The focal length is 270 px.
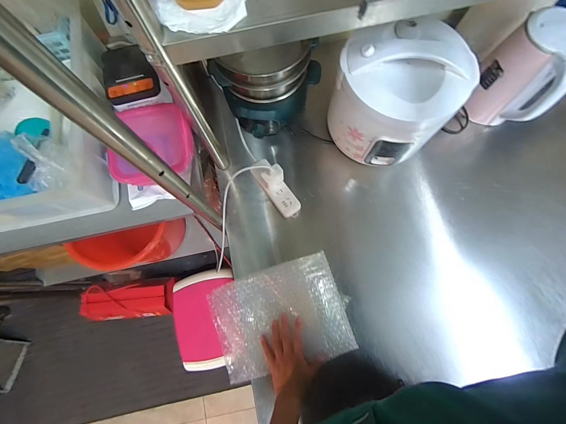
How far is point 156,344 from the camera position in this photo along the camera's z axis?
53.94 inches

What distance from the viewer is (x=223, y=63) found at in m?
0.568

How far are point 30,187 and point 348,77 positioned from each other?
58.9cm

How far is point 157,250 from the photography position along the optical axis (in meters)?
0.863

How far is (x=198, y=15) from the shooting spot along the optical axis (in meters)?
0.365

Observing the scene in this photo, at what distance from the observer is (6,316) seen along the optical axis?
4.908 feet

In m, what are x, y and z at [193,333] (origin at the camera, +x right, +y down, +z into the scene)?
(-0.318, 0.432, 0.970)

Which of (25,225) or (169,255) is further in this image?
(169,255)

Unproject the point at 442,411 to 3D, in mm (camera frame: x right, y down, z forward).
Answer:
(129, 163, 221)

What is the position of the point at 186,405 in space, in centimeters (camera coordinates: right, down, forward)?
(-48.3, 96.7, 135.9)

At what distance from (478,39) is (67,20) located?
98.2cm

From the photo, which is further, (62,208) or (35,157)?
(62,208)

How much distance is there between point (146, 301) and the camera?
1.097 metres

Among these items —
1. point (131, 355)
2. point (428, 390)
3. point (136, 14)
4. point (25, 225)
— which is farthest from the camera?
point (131, 355)

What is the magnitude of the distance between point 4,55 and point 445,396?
40.7 cm

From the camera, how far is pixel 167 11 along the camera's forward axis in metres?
0.362

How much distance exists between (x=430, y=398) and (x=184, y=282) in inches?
37.11

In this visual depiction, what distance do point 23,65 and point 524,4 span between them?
36.23 inches

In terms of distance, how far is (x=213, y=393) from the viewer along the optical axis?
1344 millimetres

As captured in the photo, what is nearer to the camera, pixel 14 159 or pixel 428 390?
pixel 428 390

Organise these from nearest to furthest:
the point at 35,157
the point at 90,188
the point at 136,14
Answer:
1. the point at 136,14
2. the point at 35,157
3. the point at 90,188

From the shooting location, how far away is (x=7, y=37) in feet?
0.558

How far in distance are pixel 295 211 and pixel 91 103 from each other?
498 millimetres
